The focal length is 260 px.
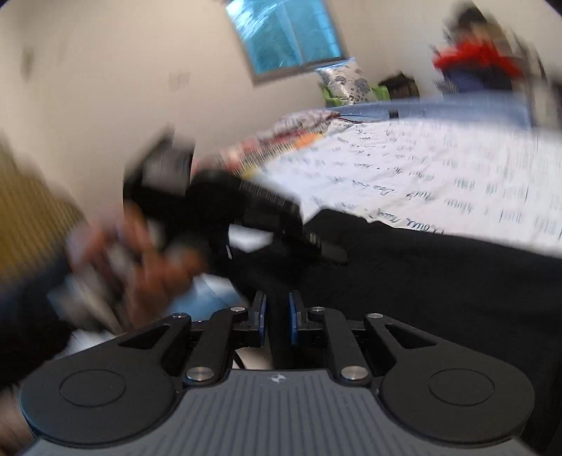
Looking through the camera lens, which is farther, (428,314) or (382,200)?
(382,200)

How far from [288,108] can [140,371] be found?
2511 mm

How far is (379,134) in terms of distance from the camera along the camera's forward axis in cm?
67.8

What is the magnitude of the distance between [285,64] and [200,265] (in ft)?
8.390

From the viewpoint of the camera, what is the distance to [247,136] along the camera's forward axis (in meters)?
2.161

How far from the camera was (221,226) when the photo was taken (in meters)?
0.202

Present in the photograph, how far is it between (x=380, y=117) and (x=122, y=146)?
1870 mm

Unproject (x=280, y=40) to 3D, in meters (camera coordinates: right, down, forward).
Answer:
(0.016, -1.908, 2.024)

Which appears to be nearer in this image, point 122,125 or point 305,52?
point 122,125

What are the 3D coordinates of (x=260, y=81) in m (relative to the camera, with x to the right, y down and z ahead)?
(-0.170, -1.408, 2.079)

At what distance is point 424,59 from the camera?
195.6 cm

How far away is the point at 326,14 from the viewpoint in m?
2.067

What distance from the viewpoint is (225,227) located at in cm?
20.3

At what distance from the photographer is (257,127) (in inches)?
85.68

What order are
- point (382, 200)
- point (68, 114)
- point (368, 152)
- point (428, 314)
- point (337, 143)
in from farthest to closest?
point (68, 114), point (337, 143), point (368, 152), point (382, 200), point (428, 314)

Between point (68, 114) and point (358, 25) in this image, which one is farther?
point (358, 25)

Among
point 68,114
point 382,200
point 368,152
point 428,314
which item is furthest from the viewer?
point 68,114

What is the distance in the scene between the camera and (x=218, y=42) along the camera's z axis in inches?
70.64

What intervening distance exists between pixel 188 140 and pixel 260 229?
2.076 m

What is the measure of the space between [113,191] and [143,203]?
2.069 meters

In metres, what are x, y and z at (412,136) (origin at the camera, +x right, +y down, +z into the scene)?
(0.349, -0.263, 0.586)

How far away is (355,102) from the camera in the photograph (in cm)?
211.0

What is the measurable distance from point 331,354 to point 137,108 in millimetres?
2274
